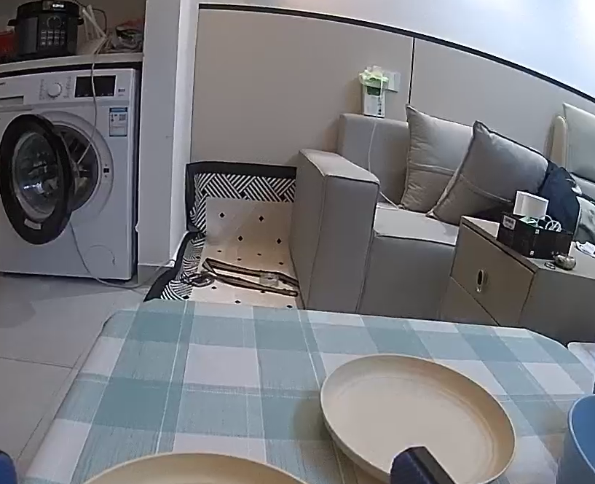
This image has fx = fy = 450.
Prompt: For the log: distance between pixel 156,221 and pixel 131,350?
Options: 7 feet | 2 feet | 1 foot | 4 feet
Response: 4 feet

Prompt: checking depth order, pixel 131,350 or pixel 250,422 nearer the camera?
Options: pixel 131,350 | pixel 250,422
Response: pixel 250,422

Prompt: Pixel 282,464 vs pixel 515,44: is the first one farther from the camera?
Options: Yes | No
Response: No

